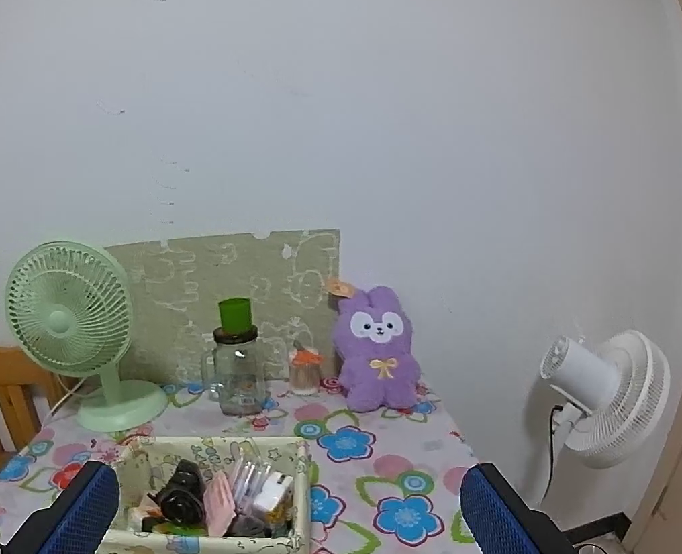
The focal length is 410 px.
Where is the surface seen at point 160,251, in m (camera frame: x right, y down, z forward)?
(-0.328, -0.056, 0.712)

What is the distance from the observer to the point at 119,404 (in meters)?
0.61

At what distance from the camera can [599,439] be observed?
0.63m

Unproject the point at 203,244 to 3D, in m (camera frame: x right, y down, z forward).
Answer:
(-0.246, -0.064, 0.721)

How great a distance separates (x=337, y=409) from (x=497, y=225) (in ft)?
1.55

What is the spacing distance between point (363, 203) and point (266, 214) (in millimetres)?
174

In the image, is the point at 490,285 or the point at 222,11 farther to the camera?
the point at 490,285

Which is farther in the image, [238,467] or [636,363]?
[636,363]

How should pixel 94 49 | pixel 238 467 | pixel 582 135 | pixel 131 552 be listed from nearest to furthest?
pixel 131 552 < pixel 238 467 < pixel 94 49 < pixel 582 135

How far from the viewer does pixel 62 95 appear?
2.032 ft

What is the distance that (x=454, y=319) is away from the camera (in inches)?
31.79

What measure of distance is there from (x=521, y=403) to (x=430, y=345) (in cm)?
29.1

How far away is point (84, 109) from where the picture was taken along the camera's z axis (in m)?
0.64

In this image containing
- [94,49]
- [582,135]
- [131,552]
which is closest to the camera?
[131,552]

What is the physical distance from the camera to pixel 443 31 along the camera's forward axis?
69.6 cm

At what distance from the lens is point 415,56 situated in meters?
0.70

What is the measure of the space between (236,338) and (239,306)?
0.05m

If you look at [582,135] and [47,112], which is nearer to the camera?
[47,112]

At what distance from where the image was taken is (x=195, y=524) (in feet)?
1.03

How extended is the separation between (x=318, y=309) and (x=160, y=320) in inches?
11.99

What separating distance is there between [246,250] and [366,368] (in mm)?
299

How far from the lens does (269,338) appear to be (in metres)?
0.77

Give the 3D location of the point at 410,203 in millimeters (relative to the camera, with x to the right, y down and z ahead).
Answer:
(130, -138, 756)
